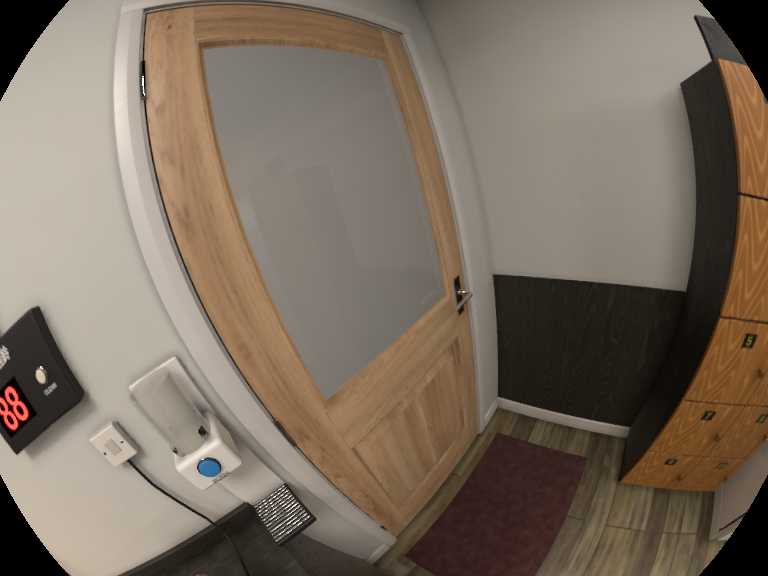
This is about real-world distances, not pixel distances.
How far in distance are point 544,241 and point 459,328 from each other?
49.8cm

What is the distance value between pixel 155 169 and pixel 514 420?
189.4 centimetres

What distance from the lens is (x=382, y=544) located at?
76.7 centimetres

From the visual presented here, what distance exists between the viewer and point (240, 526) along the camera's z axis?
341mm

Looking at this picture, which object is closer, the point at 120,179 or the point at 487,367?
the point at 120,179

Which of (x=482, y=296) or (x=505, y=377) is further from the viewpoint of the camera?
(x=505, y=377)

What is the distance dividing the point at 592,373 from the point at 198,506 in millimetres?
1538

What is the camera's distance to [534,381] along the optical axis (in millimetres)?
1188

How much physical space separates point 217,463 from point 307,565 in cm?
33.1

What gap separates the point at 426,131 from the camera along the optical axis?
71.5 centimetres

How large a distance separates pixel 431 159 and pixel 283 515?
1.03m

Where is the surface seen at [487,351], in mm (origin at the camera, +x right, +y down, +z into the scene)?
(522, 320, 1199)

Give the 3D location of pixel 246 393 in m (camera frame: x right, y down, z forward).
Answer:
(-0.249, 0.191, 0.393)

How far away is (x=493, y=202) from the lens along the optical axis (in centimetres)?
96.5

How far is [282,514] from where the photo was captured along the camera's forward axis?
1.183 feet

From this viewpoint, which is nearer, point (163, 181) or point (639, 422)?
point (163, 181)

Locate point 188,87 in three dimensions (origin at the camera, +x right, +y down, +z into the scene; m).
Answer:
(-0.340, -0.349, 0.255)

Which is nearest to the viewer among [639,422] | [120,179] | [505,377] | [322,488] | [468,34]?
[120,179]

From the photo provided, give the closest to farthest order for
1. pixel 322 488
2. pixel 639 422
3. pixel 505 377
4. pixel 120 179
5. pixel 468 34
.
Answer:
1. pixel 120 179
2. pixel 322 488
3. pixel 468 34
4. pixel 639 422
5. pixel 505 377

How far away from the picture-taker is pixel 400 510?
83.2cm

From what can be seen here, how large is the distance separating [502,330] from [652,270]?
79.6 cm

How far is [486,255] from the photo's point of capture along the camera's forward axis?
3.530 feet

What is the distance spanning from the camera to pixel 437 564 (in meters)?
0.66
